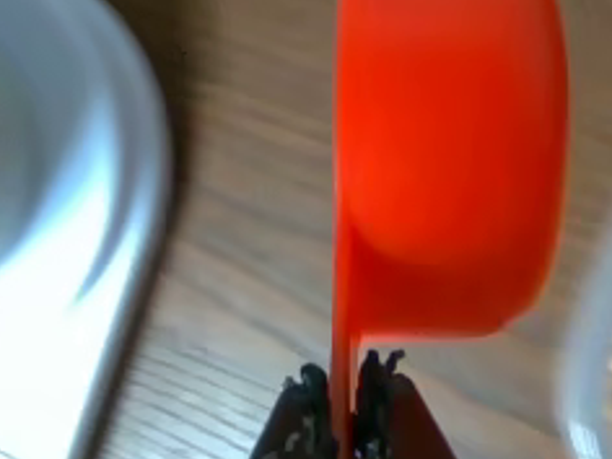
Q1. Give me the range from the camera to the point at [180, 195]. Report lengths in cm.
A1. It's about 29.9 cm away.

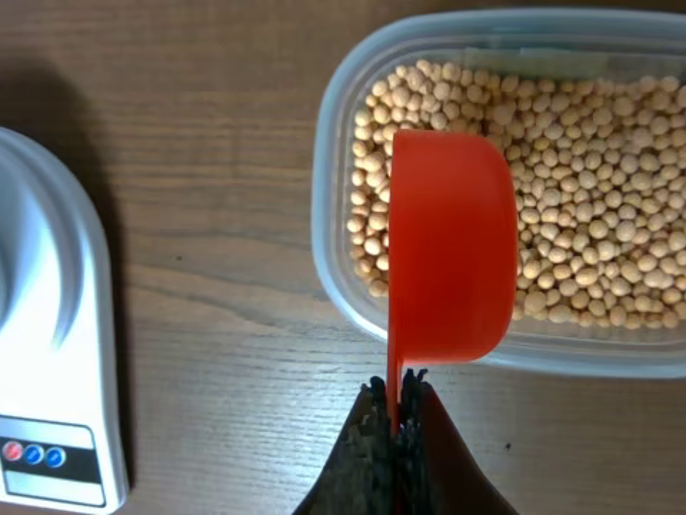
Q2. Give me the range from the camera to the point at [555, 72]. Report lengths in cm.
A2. It's about 16.1 cm away.

